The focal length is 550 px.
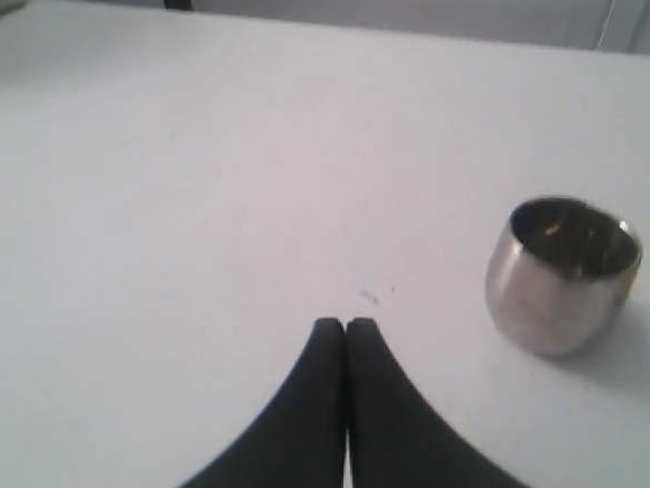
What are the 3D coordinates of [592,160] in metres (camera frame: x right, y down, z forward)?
(0.230, -0.072, 0.470)

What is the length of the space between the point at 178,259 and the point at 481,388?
20.3 cm

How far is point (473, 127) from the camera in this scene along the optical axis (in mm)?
511

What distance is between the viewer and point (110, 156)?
1.494 feet

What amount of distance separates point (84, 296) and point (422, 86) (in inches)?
15.54

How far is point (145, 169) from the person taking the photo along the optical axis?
0.44 metres

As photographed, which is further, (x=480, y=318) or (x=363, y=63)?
(x=363, y=63)

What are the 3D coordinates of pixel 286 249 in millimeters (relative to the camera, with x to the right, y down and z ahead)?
(-26, 3, 375)

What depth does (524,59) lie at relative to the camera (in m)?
0.64

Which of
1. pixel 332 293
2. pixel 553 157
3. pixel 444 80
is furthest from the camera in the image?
pixel 444 80

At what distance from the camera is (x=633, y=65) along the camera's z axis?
2.077 feet

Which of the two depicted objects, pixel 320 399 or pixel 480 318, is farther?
pixel 480 318

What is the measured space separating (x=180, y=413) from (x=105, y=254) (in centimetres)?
13.4

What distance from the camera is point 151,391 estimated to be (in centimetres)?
29.2

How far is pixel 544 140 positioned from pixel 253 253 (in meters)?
0.29

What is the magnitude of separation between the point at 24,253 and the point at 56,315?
65mm

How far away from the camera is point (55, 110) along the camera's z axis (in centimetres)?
51.1

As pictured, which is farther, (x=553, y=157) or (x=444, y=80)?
(x=444, y=80)

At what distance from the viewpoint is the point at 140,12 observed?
720 mm

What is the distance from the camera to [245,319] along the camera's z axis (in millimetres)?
327

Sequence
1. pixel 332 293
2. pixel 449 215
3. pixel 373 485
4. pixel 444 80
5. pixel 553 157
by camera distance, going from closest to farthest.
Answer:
pixel 373 485 → pixel 332 293 → pixel 449 215 → pixel 553 157 → pixel 444 80

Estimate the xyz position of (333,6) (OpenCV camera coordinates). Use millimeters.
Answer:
(16, -437, 994)

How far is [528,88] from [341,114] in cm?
21.2
